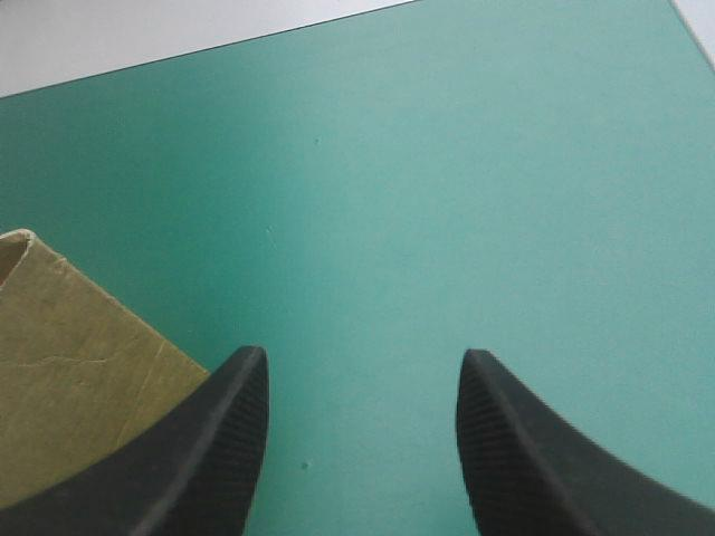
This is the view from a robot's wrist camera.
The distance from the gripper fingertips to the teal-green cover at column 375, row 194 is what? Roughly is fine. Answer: 31 centimetres
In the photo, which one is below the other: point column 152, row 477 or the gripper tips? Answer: point column 152, row 477
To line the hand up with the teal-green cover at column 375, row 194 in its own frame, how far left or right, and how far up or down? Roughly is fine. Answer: 1 centimetre to the right, then 4 centimetres down
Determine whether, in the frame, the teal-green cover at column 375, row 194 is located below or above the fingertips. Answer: above
